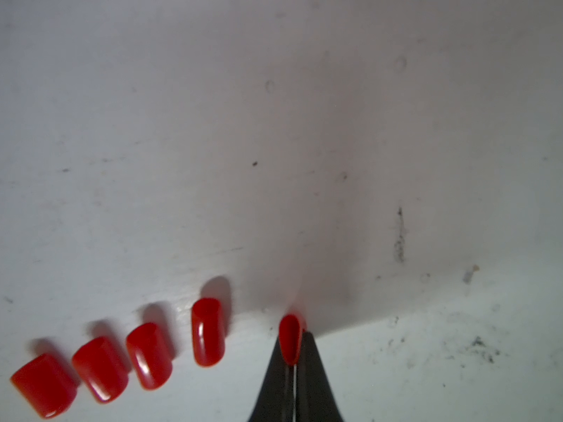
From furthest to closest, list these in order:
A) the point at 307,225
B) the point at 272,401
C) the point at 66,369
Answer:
the point at 66,369, the point at 307,225, the point at 272,401

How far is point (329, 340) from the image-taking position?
0.325 ft

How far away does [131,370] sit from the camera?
0.345 feet

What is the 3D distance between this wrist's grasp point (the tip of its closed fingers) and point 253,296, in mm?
24

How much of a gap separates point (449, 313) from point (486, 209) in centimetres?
4.2

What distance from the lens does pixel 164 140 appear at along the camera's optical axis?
7.7 centimetres

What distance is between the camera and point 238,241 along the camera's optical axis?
0.285 feet

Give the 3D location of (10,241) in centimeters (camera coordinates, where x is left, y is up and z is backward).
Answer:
(9.5, -1.0, -8.7)

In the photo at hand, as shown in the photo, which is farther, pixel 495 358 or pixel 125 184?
pixel 495 358

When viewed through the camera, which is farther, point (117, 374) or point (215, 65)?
point (117, 374)

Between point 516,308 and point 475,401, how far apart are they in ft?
0.16

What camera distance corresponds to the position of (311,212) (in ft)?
0.27

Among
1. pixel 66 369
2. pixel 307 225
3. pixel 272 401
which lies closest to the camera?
pixel 272 401

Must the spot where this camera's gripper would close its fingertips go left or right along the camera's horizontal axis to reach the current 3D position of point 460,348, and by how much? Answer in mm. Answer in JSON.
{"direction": "right", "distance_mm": 73}

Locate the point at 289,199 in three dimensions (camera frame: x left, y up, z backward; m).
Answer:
(-0.003, 0.004, -0.082)

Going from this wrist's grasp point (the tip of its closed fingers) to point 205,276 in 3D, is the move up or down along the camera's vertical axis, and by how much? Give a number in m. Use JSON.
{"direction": "up", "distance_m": 0.027}

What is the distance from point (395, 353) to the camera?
101 mm

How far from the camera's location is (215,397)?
11.0 cm

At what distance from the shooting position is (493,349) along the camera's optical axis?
0.10m

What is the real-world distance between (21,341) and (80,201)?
68 millimetres

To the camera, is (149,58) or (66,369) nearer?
(149,58)

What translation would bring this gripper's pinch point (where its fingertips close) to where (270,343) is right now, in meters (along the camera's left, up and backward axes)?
(0.009, -0.002, -0.004)

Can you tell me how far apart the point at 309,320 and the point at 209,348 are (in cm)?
4.0

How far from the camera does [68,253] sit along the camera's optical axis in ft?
0.29

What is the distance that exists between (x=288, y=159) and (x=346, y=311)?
61mm

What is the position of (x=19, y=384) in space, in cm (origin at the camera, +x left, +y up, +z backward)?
(10.1, -6.2, -9.7)

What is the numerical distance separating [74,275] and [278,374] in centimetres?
8.2
